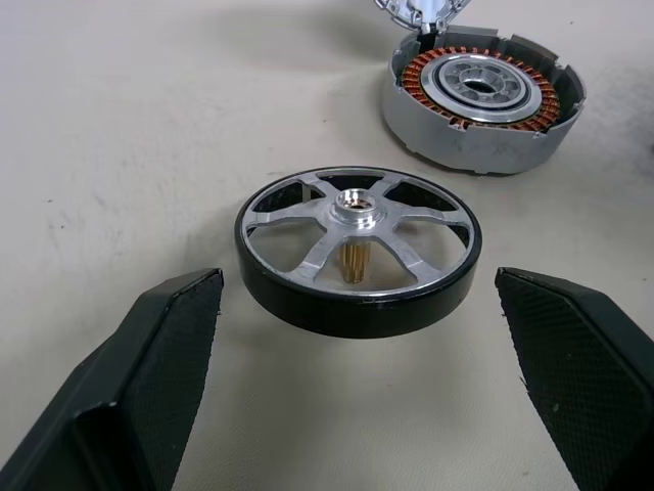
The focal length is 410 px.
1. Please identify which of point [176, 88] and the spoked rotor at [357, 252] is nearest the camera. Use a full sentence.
In this photo, of point [176, 88] and the spoked rotor at [357, 252], the one closer to the camera is the spoked rotor at [357, 252].
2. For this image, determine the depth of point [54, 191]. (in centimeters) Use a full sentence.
Point [54, 191] lies at roughly 17.4 centimeters from the camera.
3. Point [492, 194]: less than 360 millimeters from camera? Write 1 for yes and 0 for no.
1
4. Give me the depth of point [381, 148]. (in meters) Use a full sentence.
Point [381, 148] is at a depth of 0.197 meters.
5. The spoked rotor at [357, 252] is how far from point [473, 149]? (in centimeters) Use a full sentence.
Point [473, 149] and the spoked rotor at [357, 252] sit about 7.6 centimeters from each other.
